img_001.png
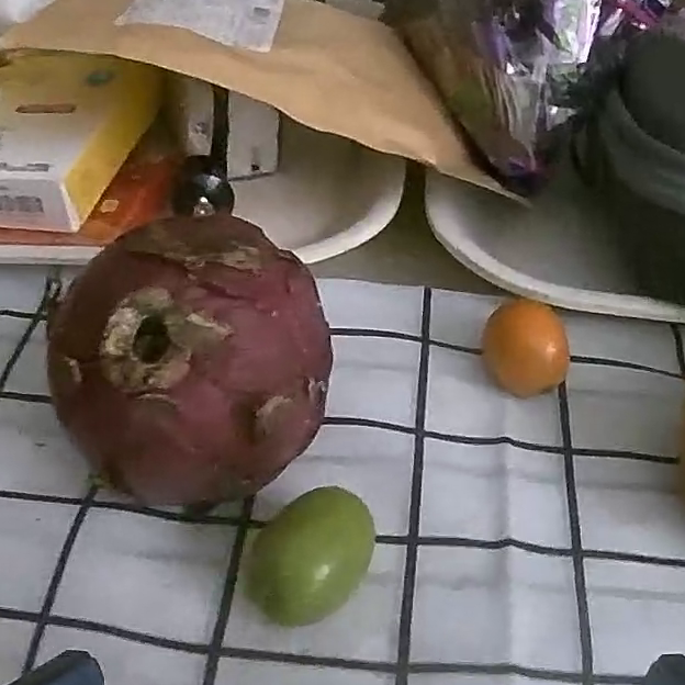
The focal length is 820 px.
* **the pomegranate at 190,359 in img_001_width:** 72 mm.
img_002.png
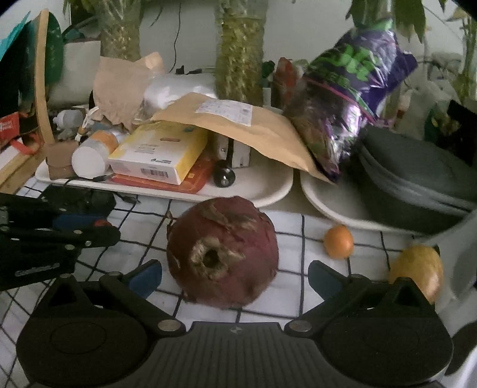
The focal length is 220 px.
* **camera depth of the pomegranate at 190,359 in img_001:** 180 mm.
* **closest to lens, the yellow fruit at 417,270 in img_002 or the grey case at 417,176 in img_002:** The yellow fruit.
